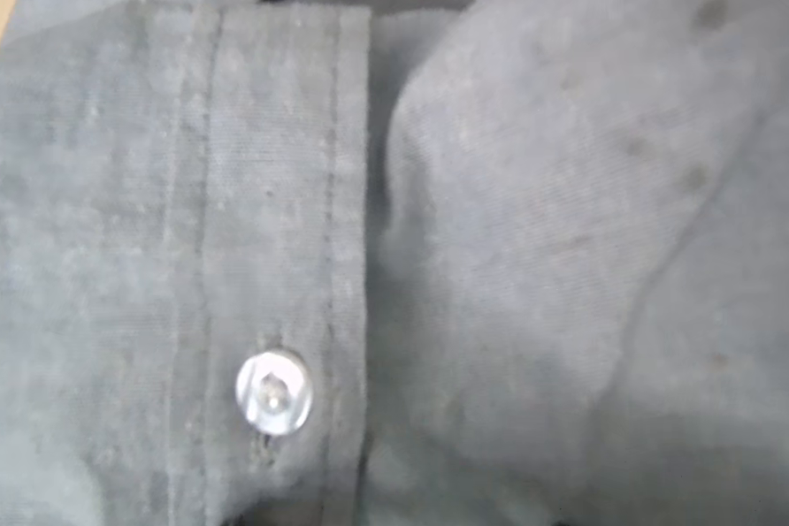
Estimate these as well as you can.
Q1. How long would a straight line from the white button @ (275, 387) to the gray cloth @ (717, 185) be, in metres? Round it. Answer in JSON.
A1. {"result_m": 0.07}

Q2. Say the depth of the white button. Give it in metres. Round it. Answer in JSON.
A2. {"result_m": 0.09}

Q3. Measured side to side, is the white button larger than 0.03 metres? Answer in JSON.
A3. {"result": false}

